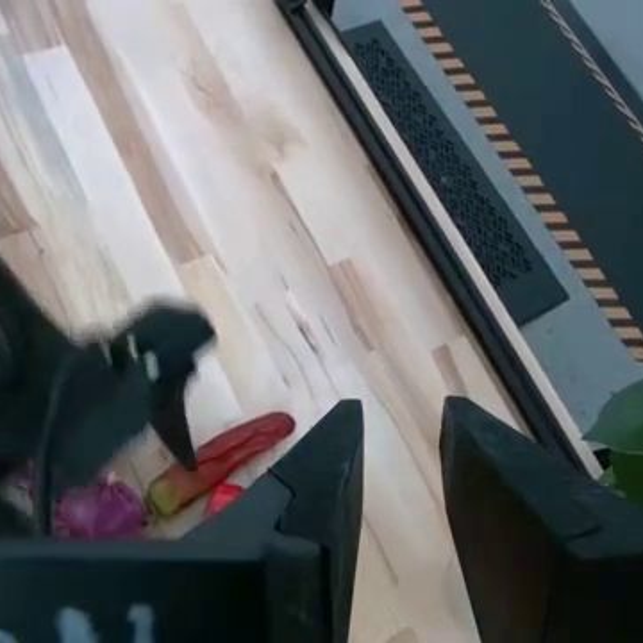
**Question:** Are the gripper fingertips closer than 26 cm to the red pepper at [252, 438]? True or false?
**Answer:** False

